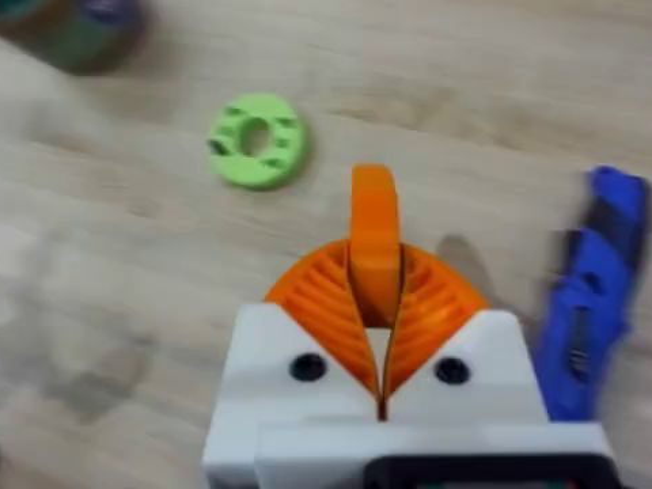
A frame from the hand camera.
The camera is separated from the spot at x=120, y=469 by 44 cm.
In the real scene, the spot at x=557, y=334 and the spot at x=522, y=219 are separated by 10 cm, point to point.
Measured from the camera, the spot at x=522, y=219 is 39 cm away.
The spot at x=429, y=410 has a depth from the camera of 12 cm.
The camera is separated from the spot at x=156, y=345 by 46 cm.
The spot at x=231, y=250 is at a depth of 46 cm.
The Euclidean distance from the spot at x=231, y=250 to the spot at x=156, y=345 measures 11 cm.
